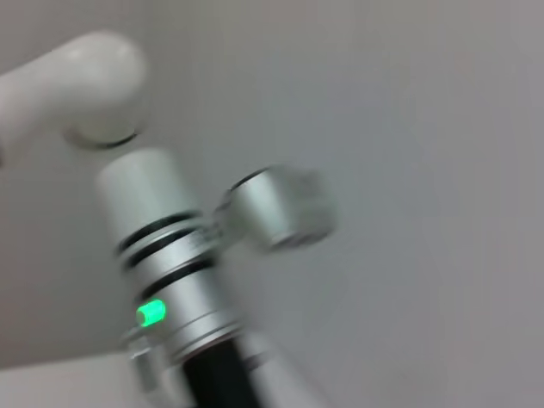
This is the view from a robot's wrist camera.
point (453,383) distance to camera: 0.55 meters.
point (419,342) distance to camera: 0.58 meters.
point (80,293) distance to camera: 1.44 meters.
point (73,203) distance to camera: 1.35 meters.
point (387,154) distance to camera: 0.61 meters.
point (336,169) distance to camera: 0.68 meters.
